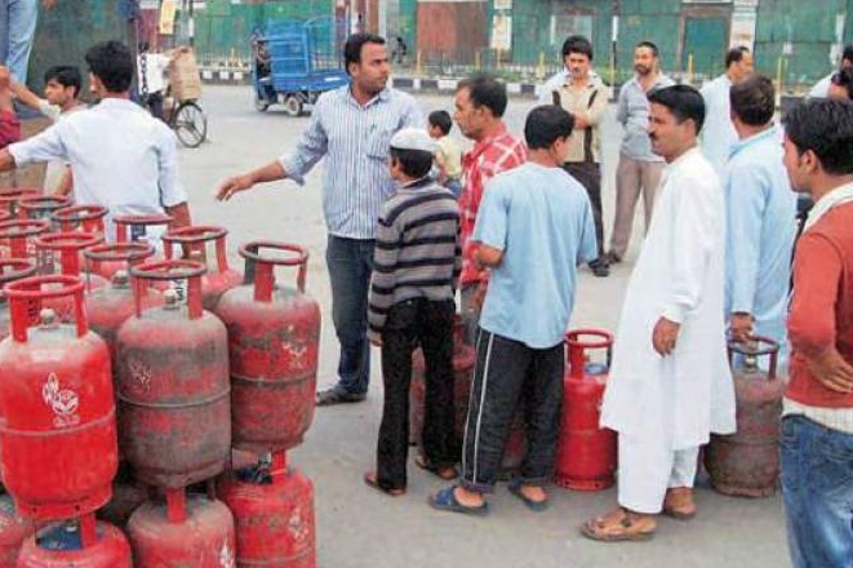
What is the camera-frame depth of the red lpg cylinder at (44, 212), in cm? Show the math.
Edges: (19, 200), (70, 205)
True span across the view ~ 21.1 cm
Apparent span = sqrt((70 - 19)**2 + (205 - 200)**2) = 51 px
Focal length ~ 1040 px
Distance = focal length * true span / apparent span = 1040 * 21.1 / 51 = 430.3 cm
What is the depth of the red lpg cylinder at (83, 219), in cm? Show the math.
Edges: (53, 218), (104, 222)
True span across the view ~ 19.8 cm
Apparent span = sqrt((104 - 53)**2 + (222 - 218)**2) = 51 px
Distance = focal length * true span / apparent span = 1040 * 19.8 / 51 = 403.8 cm
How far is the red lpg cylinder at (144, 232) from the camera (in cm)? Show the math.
Edges: (114, 227), (168, 228)
True span across the view ~ 20.7 cm
Apparent span = sqrt((168 - 114)**2 + (228 - 227)**2) = 54 px
Distance = focal length * true span / apparent span = 1040 * 20.7 / 54 = 398.7 cm
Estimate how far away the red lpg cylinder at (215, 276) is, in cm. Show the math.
Edges: (170, 228), (222, 294)
True span across the view ~ 29.1 cm
Apparent span = sqrt((222 - 170)**2 + (294 - 228)**2) = 84 px
Distance = focal length * true span / apparent span = 1040 * 29.1 / 84 = 360.3 cm
